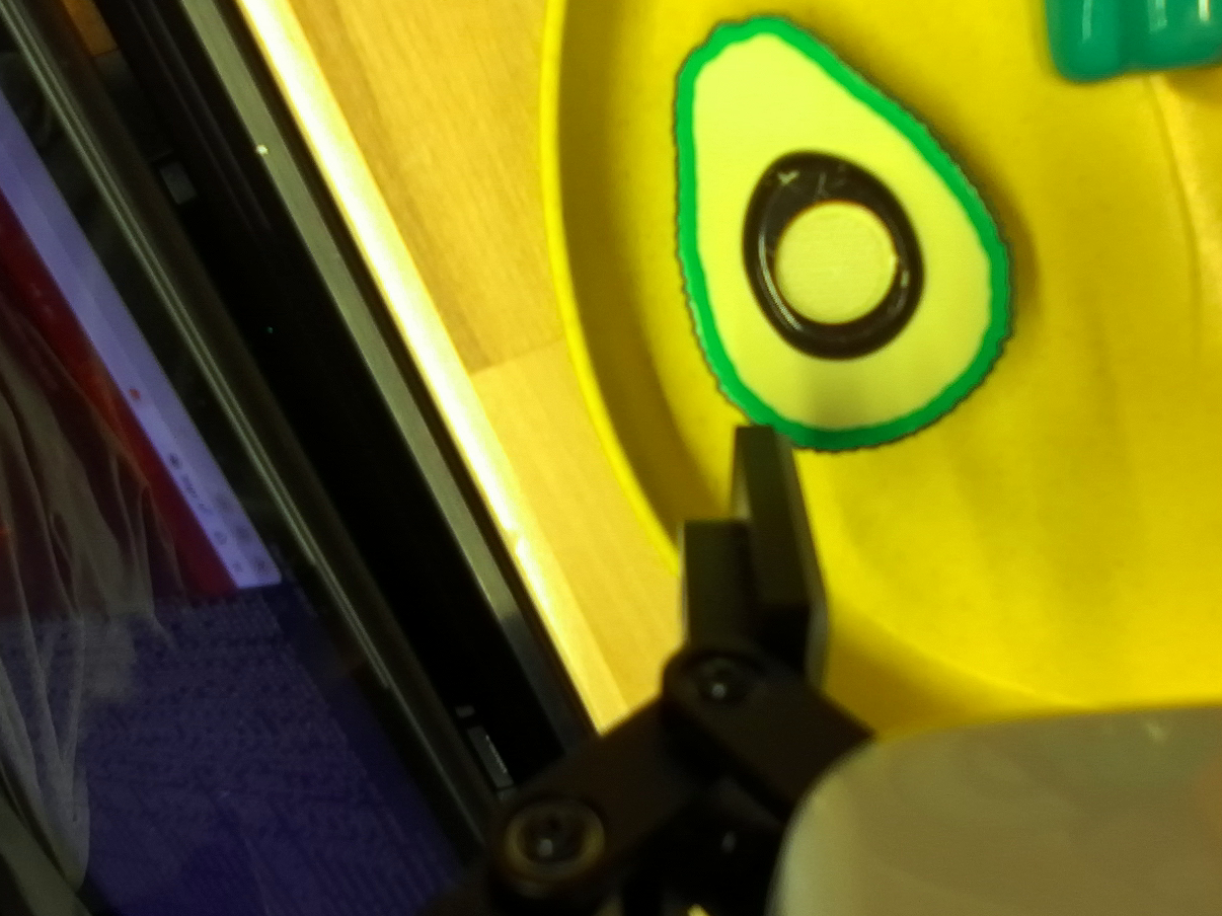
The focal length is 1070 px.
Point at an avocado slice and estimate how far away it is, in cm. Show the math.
Pixel: (943, 261)
Opposite edges: (791, 22), (883, 442)
Size in the image = sqrt((883 - 791)**2 + (442 - 22)**2) = 430 px
Actual size ~ 6.5 cm
Depth = focal length * actual size / size in the image = 1070 * 6.5 / 430 = 16.2 cm
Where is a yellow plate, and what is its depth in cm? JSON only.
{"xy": [1184, 587], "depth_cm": 20.8}
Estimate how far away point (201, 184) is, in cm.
18.4
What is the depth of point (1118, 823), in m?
0.069
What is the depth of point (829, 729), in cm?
9.6
